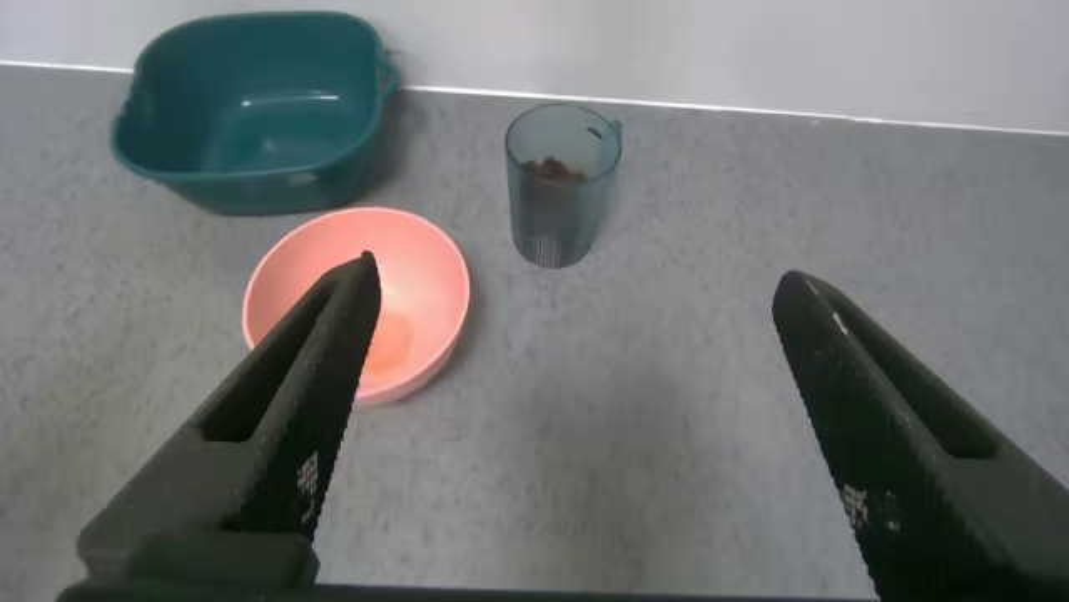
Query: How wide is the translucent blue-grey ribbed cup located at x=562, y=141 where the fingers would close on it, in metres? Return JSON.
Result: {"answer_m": 0.073}
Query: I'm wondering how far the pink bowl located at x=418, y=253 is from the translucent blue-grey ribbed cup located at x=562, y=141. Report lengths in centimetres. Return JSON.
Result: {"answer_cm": 14.3}
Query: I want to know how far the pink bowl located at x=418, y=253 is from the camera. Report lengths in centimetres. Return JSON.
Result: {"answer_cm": 40.8}
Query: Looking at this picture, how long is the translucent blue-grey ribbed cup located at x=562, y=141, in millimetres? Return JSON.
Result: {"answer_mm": 126}
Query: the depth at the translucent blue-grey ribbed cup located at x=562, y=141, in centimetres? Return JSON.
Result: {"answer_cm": 42.8}
